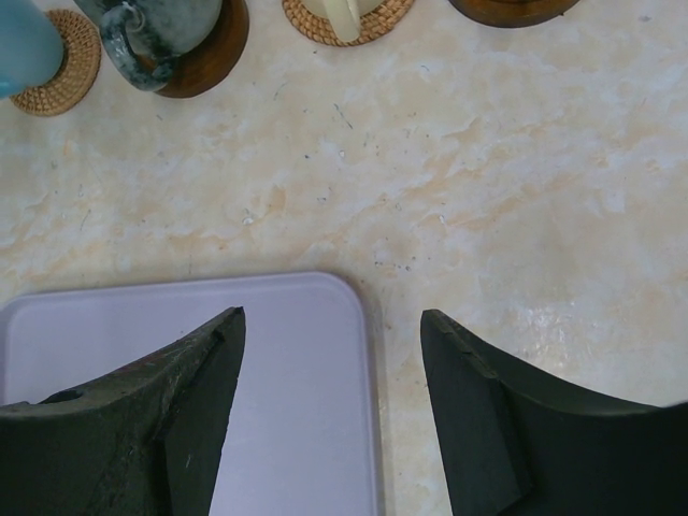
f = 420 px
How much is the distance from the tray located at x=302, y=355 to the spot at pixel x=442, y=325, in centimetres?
17.7cm

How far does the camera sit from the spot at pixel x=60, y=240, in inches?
13.6in

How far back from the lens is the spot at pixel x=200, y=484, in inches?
4.0in

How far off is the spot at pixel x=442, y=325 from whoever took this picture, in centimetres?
12.5cm

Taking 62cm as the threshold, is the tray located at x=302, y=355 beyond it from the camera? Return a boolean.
False

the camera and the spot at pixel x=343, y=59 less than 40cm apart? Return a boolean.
True

